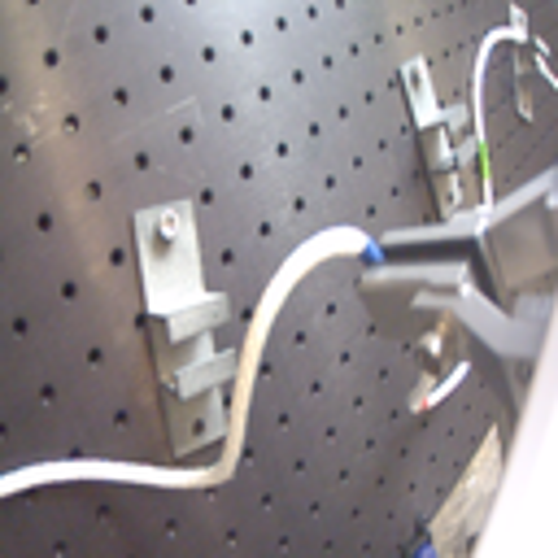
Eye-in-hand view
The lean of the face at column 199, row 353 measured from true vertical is 85°.
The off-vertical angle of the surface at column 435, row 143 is 86°.
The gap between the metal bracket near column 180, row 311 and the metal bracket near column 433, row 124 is 16 centimetres.
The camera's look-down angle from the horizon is 57°.
